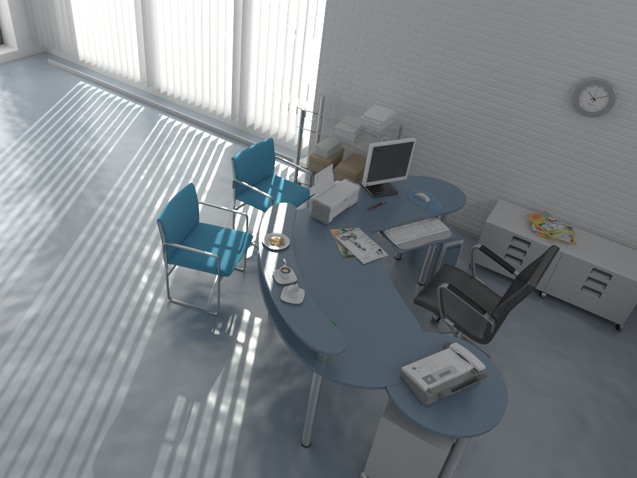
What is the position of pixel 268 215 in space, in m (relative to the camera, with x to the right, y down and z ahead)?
(-0.31, -0.14, 3.40)

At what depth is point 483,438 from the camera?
11.1ft

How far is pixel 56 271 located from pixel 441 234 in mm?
2808

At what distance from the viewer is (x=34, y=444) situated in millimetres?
3008

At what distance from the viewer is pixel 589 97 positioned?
13.0 feet

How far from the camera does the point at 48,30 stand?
266 inches

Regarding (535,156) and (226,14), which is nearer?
(535,156)

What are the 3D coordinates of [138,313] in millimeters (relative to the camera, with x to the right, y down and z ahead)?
(-1254, 518, 3841)

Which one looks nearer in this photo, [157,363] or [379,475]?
[379,475]

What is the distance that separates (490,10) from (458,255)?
72.4 inches

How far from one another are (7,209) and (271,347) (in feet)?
8.53

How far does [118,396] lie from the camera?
10.8ft

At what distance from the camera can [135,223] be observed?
182 inches

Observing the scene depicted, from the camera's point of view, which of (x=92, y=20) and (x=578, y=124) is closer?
(x=578, y=124)

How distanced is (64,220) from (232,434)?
2447 mm

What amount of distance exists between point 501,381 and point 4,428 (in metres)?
2.70

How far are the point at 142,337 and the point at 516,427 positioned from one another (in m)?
2.48

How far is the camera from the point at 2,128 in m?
5.57

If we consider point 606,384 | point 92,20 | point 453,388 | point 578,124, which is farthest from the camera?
point 92,20

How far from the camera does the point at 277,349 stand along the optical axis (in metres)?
3.74

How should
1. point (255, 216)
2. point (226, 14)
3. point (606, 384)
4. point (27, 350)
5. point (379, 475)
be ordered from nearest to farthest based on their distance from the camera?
1. point (379, 475)
2. point (27, 350)
3. point (606, 384)
4. point (255, 216)
5. point (226, 14)

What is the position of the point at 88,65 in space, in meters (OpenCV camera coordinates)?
(-2.89, -2.18, 6.93)

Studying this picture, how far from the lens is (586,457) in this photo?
11.0 feet
